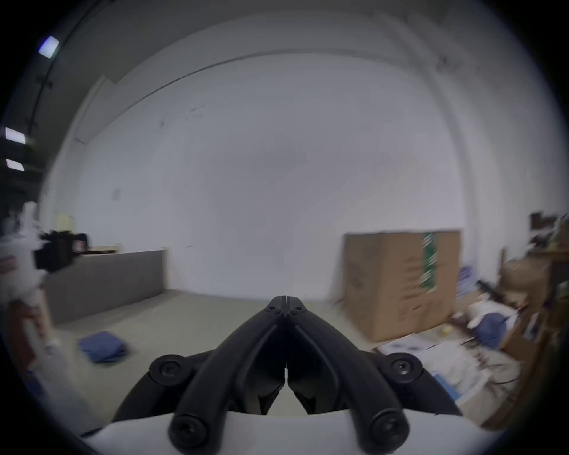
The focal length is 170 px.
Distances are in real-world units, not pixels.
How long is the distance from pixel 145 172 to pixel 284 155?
165.8 cm

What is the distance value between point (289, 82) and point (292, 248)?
67.70 inches

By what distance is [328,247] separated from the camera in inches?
48.20

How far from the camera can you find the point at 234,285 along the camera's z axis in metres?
1.264

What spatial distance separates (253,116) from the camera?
137.3 centimetres

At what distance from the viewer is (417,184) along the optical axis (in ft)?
3.874

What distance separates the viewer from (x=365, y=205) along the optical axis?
47.90 inches

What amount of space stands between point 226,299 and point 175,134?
1829 mm

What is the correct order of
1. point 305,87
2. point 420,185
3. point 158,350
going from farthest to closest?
point 305,87
point 420,185
point 158,350

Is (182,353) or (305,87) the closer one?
(182,353)

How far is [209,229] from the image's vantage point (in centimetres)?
132.6

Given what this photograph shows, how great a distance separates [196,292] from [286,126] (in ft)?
5.495

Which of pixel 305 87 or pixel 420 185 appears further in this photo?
pixel 305 87

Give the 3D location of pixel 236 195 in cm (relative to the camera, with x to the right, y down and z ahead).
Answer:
(-39.3, -26.6, 132.6)

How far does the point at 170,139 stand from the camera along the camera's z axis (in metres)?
1.478

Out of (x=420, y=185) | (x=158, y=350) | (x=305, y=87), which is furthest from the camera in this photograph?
(x=305, y=87)

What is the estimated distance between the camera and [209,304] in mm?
1146

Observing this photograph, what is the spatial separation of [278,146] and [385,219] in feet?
3.507

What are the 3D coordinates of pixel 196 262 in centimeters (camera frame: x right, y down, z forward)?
(-76.2, 29.5, 131.4)

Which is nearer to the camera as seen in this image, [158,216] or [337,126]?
[337,126]

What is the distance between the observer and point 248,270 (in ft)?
4.149

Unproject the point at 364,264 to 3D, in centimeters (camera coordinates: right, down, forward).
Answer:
(41.3, 18.7, 79.7)

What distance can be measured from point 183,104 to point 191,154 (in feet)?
3.117
